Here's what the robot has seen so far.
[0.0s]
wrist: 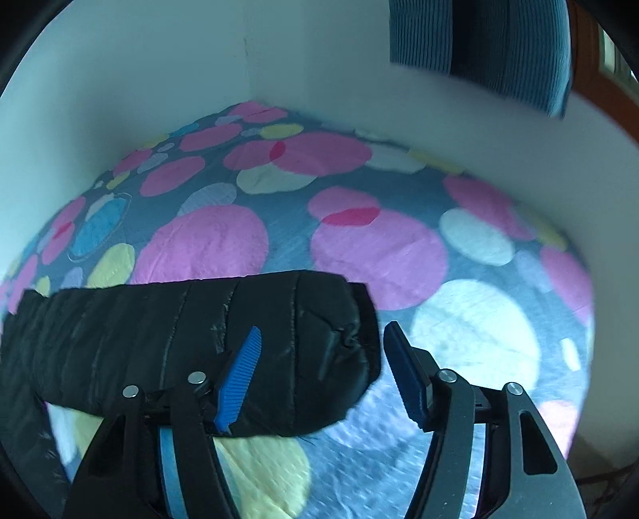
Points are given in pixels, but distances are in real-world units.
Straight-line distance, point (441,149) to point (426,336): 329 millimeters.
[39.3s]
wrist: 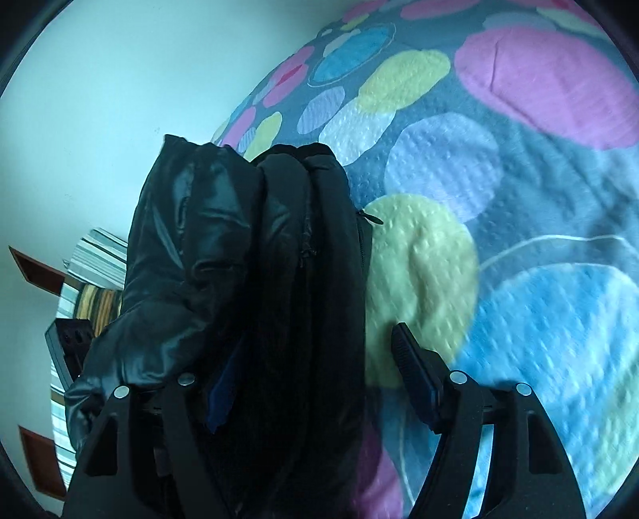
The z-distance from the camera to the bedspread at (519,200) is 80 millimeters.
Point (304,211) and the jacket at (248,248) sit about 30 millimeters from each other.
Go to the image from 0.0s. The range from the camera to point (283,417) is 133 millimeters.
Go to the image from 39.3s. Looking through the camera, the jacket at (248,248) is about 94 millimeters away.
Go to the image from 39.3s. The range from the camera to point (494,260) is 84 millimeters.
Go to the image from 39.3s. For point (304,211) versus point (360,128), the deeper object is point (360,128).
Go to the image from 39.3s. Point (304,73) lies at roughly 325 millimeters from the camera.
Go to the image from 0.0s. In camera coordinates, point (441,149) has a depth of 351 millimeters.
